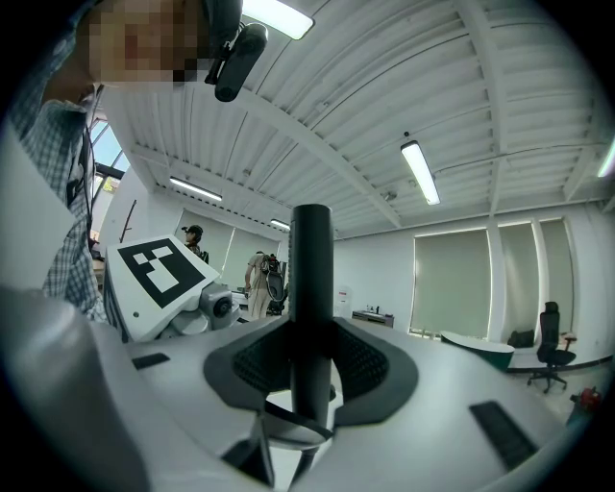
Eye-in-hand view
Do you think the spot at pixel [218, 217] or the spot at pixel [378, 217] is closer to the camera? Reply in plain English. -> The spot at pixel [378, 217] sits closer.
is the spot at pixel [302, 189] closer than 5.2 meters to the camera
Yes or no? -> Yes.
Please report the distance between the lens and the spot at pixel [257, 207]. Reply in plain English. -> It's roughly 3.75 meters from the lens.
